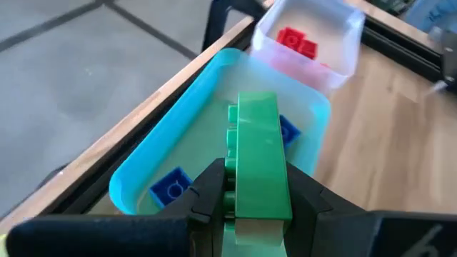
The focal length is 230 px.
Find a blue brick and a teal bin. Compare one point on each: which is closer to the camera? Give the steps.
Blue brick: pixel (168, 188), depth ≈ 19.3 cm
Teal bin: pixel (183, 143), depth ≈ 24.1 cm
Depths: 19.3 < 24.1
Closer to the camera: blue brick
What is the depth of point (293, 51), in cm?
25.6
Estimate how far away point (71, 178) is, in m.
0.20
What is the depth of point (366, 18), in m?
0.46
